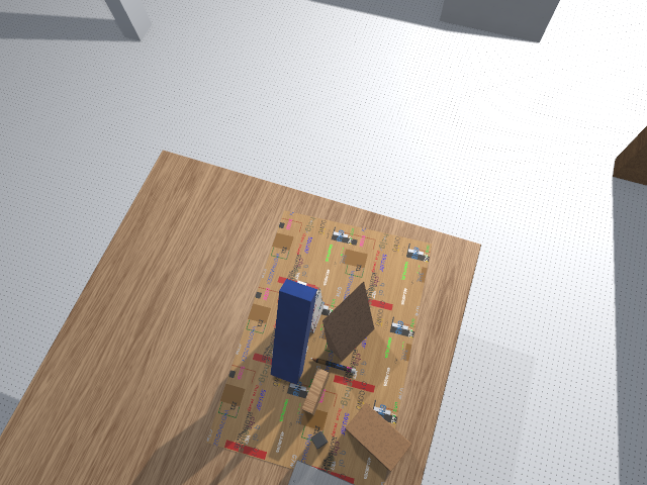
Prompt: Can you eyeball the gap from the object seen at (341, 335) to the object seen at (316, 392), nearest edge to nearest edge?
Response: 3.5 cm

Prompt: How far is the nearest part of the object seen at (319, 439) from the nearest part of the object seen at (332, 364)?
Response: 11.1 cm

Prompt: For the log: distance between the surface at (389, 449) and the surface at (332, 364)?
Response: 18.1 cm

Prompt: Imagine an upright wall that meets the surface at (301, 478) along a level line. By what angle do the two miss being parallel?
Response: 89 deg

